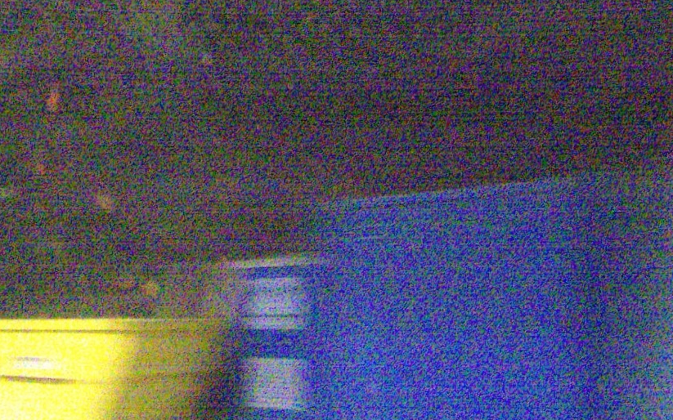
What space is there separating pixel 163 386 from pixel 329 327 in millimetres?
3085

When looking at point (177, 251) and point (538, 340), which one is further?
point (177, 251)

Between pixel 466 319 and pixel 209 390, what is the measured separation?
6059mm

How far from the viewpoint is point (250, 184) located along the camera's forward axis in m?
12.4

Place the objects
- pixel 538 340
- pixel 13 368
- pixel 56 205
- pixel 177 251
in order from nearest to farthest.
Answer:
pixel 538 340
pixel 13 368
pixel 177 251
pixel 56 205

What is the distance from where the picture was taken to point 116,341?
9.42 metres

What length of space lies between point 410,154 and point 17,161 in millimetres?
7817

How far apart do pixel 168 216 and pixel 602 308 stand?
819 centimetres

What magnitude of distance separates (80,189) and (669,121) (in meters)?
9.72

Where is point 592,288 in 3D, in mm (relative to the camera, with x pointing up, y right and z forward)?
(-658, 2239, 6978)

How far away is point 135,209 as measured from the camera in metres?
13.8

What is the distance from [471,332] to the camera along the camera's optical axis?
7541 millimetres

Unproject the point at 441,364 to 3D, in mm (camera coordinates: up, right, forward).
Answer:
(-1448, 1019, 7680)

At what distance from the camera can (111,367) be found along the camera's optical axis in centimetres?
947

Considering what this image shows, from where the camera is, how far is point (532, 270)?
7310mm

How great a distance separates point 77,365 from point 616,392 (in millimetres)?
6283

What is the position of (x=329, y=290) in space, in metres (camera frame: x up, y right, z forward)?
(-0.83, -0.07, 8.50)

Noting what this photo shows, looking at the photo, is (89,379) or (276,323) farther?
(276,323)

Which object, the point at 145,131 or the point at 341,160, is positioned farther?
the point at 145,131

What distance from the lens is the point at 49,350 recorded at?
10076 millimetres

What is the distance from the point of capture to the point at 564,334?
7.07 meters

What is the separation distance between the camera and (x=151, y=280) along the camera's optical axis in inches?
549

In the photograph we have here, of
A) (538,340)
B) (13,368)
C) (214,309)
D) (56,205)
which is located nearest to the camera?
(538,340)
